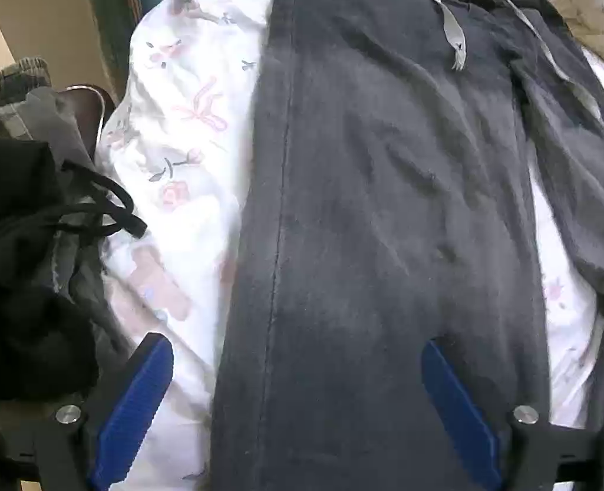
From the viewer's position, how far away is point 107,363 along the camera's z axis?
0.158 meters

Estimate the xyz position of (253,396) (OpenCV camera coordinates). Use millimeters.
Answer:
(-27, 84, 188)

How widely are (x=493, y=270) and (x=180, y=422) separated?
24.5 centimetres

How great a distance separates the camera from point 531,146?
331 mm

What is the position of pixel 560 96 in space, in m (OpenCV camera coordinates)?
(0.348, -0.198, 0.366)

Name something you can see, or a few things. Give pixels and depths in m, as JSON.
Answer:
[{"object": "white bed sheet", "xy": [176, 113], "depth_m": 0.248}, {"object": "dark grey pants", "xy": [388, 231], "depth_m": 0.255}]

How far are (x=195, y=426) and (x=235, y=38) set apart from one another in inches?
12.70

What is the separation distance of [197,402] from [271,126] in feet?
0.668

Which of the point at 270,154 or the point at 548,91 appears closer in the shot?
the point at 270,154

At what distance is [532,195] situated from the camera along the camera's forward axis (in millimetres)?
302

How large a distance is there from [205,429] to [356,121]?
25.5 centimetres

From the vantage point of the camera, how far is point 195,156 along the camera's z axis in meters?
0.237

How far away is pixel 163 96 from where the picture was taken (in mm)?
251

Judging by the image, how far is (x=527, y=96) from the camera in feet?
1.087

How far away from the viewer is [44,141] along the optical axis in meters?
0.176

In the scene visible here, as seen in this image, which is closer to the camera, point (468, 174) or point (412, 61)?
point (468, 174)

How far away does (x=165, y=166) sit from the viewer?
230mm

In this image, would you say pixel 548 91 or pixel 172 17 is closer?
pixel 172 17
